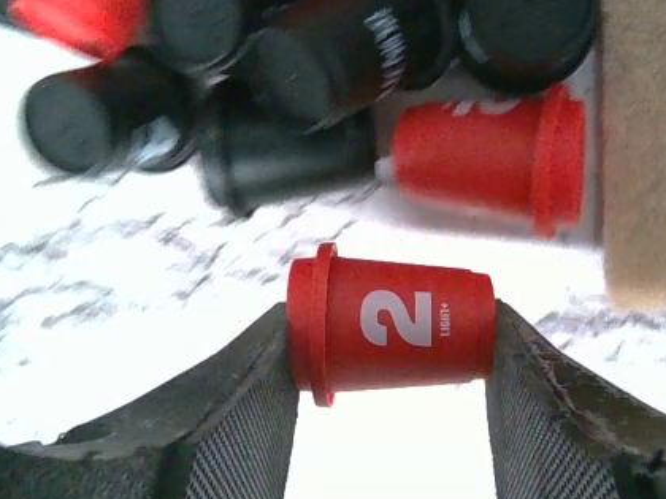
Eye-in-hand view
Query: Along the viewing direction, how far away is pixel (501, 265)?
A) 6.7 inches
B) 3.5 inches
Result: A
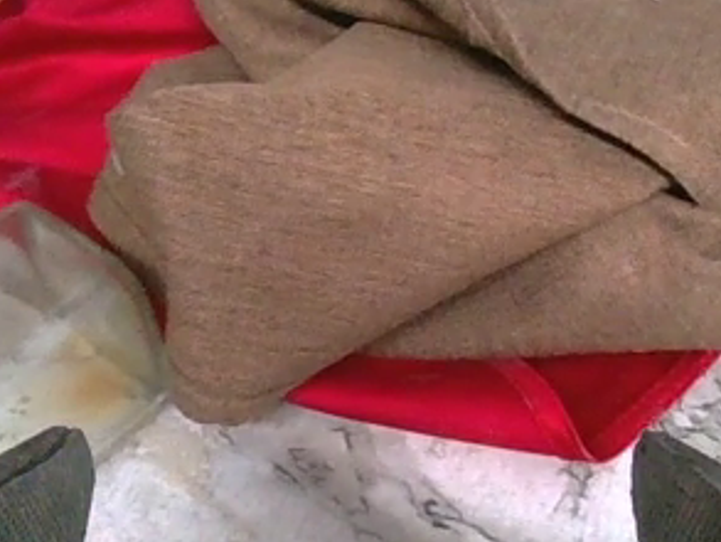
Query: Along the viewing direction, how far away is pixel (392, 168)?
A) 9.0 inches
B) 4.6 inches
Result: A
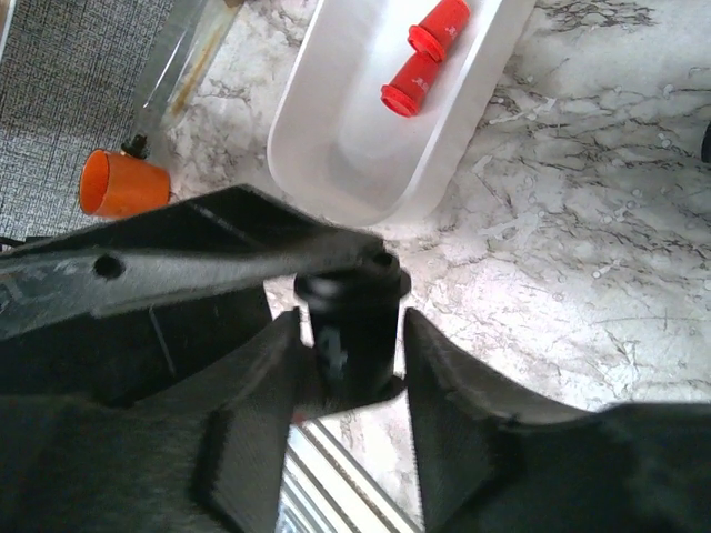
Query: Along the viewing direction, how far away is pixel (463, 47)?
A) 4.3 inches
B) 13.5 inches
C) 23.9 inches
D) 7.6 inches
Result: B
